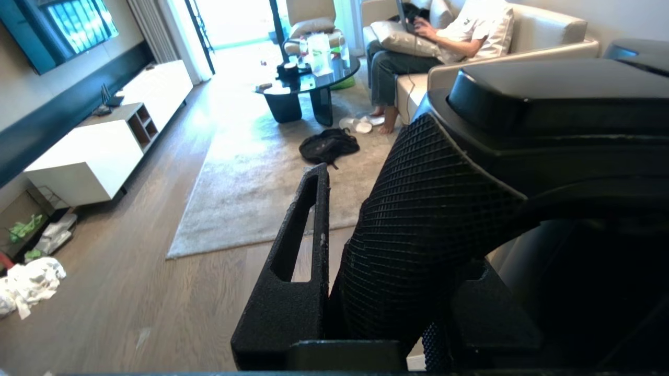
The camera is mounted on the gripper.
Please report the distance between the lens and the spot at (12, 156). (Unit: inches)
78.5in
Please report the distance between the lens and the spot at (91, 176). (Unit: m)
2.090m
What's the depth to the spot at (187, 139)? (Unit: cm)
292.6cm
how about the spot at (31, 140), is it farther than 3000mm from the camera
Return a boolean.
false
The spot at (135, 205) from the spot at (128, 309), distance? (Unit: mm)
887mm
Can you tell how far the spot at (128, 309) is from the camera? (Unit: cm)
159.9cm
